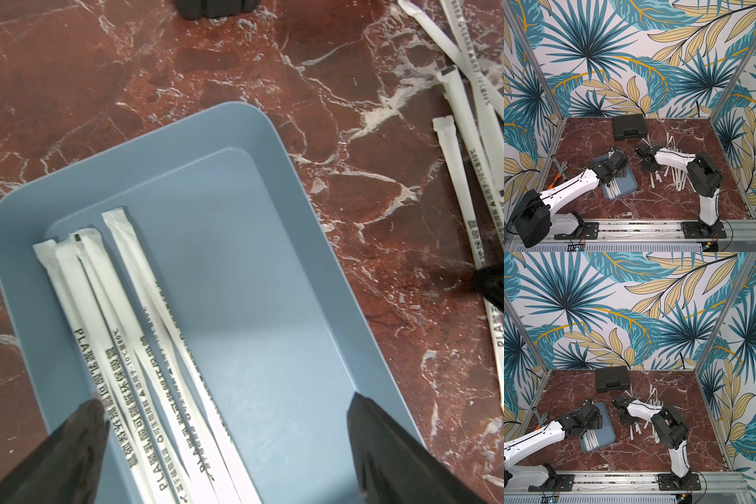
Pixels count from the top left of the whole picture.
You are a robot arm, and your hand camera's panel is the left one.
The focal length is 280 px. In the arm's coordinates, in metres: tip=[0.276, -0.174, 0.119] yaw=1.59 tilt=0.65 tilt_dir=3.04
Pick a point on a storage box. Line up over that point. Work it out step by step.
Storage box: pixel (264, 284)
Going straight down, the gripper lands at: (213, 356)
Gap right in the picture: about 0.037 m
Gap up in the picture: about 0.046 m
Picture right, in the arm's axes = (cos(yaw), sin(yaw)) = (cos(1.59), sin(1.59)) = (-0.019, 1.000)
Picture up, in the arm's axes = (-sin(yaw), cos(yaw)) = (-1.000, -0.019)
Move = gap right * picture right + gap up * picture up = 0.037 * (-0.019, 1.000) + 0.046 * (-1.000, -0.019) = (-0.047, 0.036) m
Goal = tip + move = (0.276, -0.174) + (-0.047, 0.036) = (0.229, -0.138) m
Length of the move = sqrt((-0.047)^2 + 0.036^2) = 0.059 m
Lined up before moving (within 0.02 m)? 0.059 >= 0.02, so no
